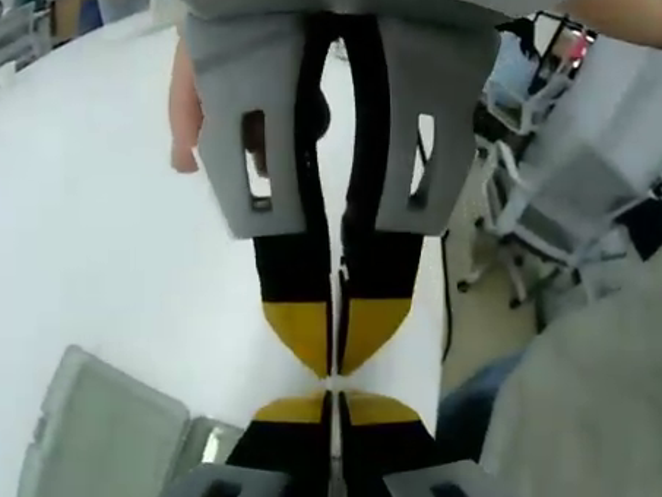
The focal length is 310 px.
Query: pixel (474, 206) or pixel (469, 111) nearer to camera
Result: Pixel (469, 111)
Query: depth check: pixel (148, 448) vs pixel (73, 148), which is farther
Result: Pixel (73, 148)
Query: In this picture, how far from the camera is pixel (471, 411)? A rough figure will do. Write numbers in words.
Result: Three hundred twenty-nine millimetres
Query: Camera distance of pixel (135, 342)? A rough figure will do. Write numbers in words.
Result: Two hundred seventeen millimetres
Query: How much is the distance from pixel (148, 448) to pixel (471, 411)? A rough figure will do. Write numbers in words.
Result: Three hundred sixty millimetres
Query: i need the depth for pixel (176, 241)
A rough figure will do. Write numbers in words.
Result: Two hundred eighty-six millimetres
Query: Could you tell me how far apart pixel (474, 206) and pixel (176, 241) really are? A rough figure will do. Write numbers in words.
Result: One thousand eight hundred fifty-eight millimetres
